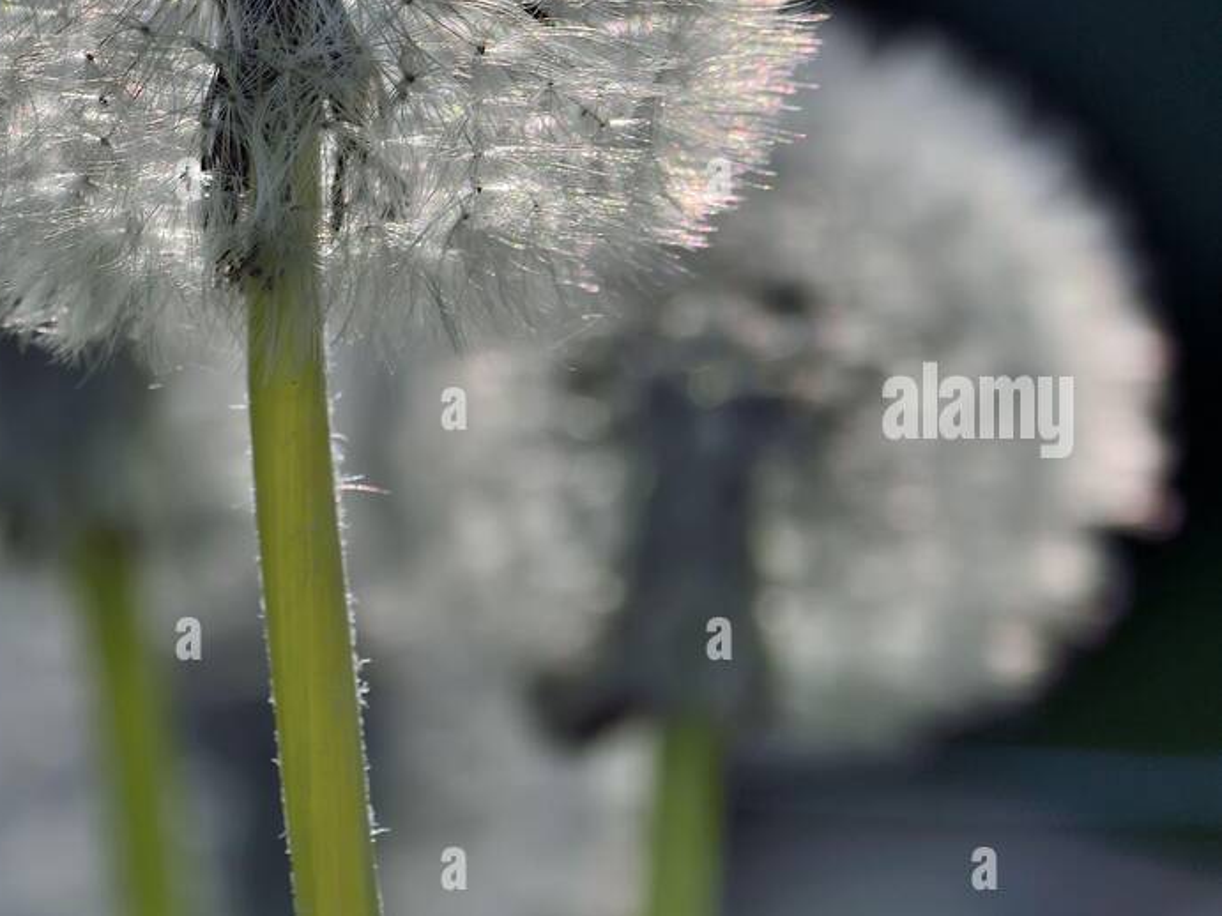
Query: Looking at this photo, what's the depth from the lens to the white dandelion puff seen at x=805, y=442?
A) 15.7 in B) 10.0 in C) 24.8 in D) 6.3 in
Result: D)
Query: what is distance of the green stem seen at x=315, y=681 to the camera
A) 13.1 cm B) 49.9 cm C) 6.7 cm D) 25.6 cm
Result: A)
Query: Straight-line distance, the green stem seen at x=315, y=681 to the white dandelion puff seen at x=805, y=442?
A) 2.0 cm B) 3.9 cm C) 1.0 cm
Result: B)
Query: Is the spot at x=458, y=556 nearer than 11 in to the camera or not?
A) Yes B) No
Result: A)
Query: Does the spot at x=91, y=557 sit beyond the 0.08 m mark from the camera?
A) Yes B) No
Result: A)
